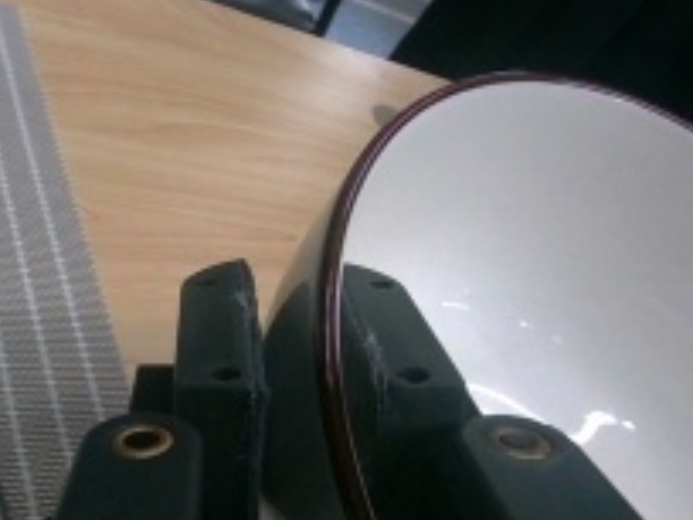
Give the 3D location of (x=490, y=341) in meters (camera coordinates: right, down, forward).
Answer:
(0.033, 0.019, 0.180)

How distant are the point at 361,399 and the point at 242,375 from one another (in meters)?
0.013

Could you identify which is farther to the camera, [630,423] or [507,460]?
[630,423]

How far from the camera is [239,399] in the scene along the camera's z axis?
0.077 m

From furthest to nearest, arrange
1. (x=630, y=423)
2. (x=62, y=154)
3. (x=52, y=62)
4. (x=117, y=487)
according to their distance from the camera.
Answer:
(x=52, y=62)
(x=62, y=154)
(x=630, y=423)
(x=117, y=487)

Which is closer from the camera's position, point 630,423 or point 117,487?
point 117,487

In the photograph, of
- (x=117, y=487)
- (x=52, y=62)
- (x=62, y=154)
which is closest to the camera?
(x=117, y=487)

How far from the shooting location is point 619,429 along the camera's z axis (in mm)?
185

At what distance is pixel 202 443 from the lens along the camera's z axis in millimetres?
70

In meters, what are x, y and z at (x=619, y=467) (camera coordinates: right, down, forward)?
(0.063, 0.049, 0.183)

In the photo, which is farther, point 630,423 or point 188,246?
point 188,246

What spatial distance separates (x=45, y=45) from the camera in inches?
12.04

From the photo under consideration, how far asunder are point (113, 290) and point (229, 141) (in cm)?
12.8

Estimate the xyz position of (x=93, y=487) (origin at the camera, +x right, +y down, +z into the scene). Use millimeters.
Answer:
(-22, 20, 60)

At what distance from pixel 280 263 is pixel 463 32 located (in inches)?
50.47

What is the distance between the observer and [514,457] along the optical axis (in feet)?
0.230

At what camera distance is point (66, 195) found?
0.251 m

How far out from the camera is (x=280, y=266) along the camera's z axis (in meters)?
0.300

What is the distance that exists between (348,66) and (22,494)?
378 millimetres

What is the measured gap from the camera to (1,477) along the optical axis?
0.554 ft

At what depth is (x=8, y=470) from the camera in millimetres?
171

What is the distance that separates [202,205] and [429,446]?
0.236m

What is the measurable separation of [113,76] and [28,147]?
7.9cm
